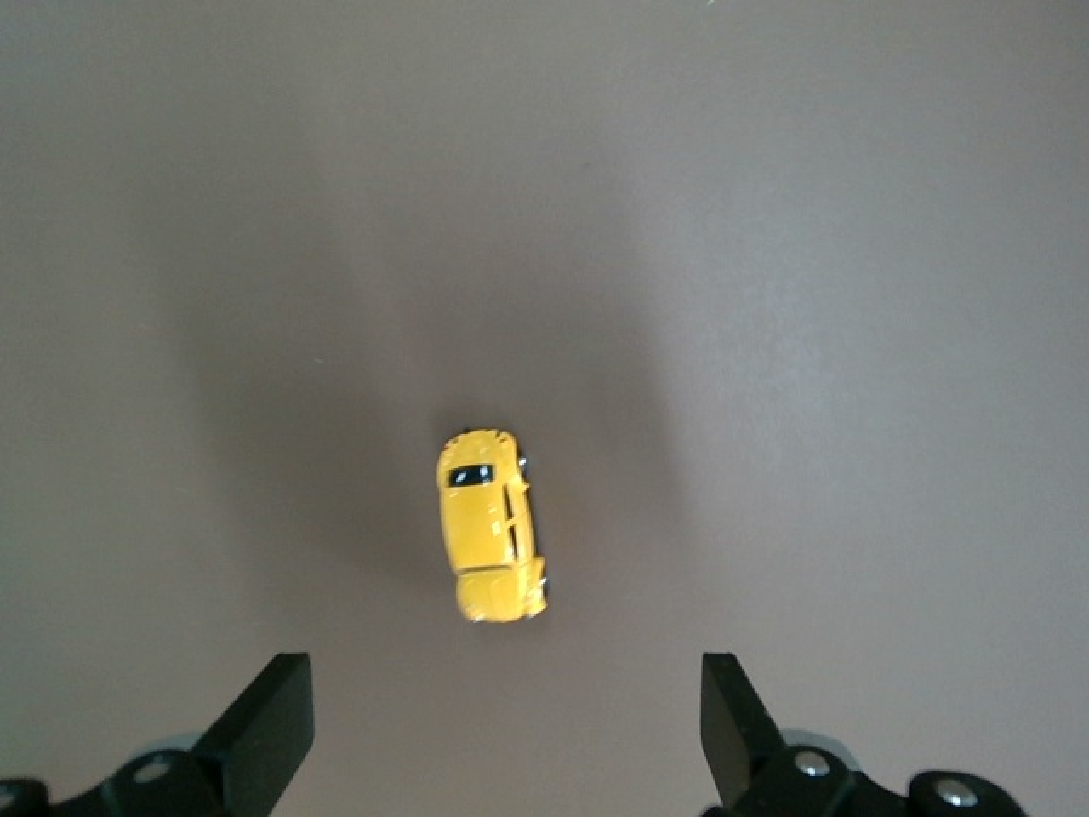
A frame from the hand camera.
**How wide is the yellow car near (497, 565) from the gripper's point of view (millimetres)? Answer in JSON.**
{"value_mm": 45}

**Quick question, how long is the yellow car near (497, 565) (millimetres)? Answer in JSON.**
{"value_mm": 104}

